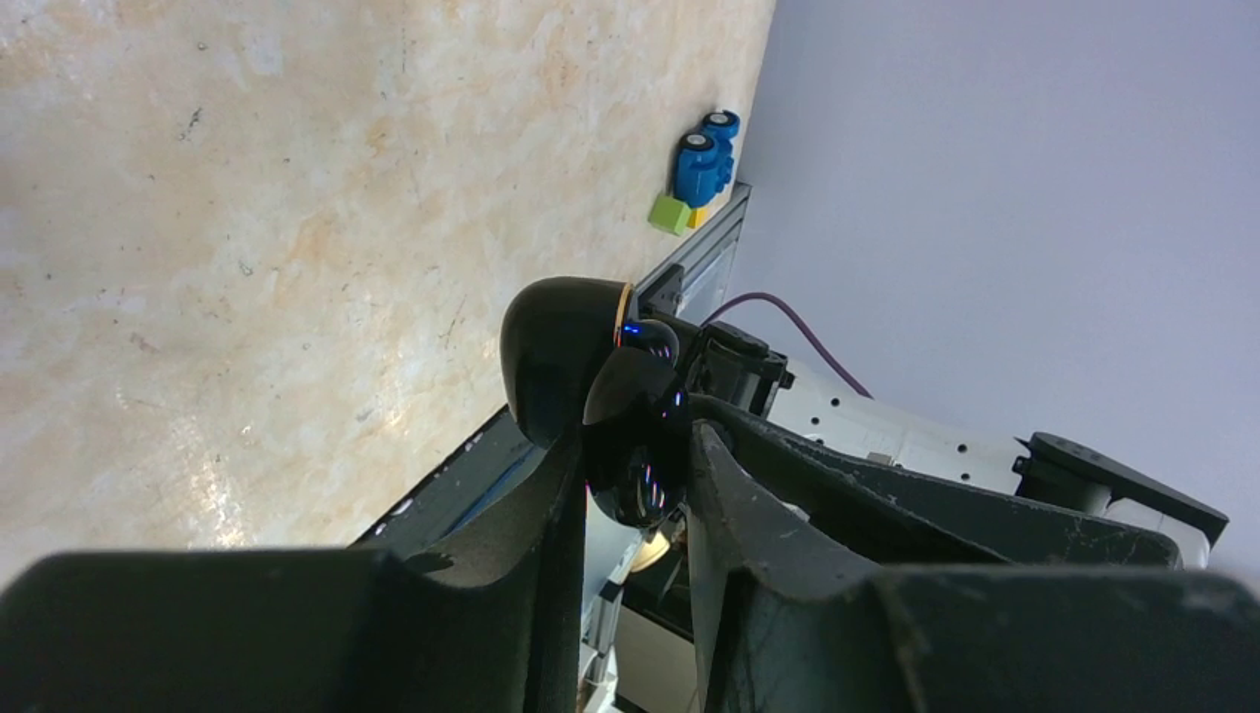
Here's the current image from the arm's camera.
[INFO] the tiny black earbud at (636, 419) longest dimension: 1.5 in
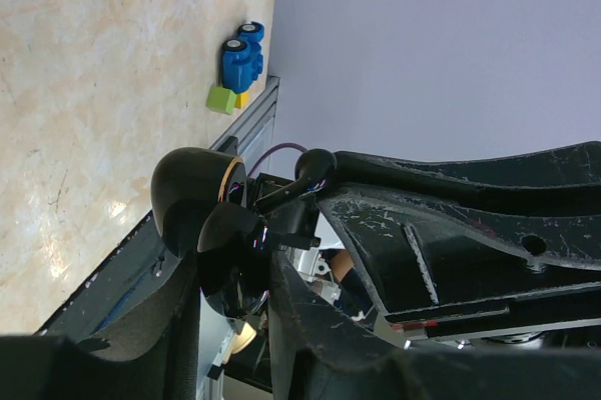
[INFO] the blue toy car longest dimension: 3.4 in
